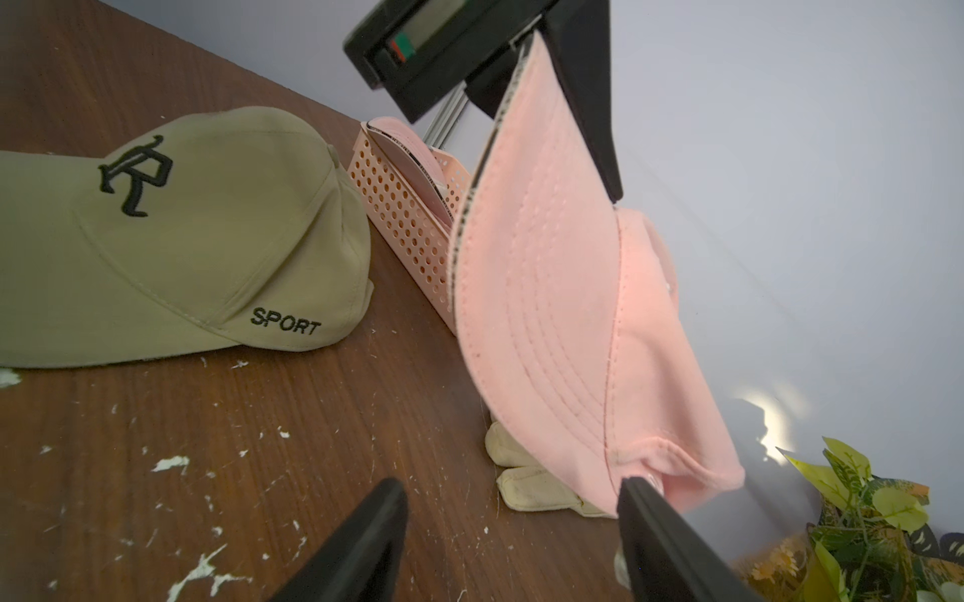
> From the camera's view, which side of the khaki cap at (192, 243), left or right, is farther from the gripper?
Left
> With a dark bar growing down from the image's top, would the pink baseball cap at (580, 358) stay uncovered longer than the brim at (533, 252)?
Yes
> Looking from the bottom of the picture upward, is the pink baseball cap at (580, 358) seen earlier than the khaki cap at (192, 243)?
Yes
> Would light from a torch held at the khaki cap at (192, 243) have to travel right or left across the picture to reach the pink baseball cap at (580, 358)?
Right
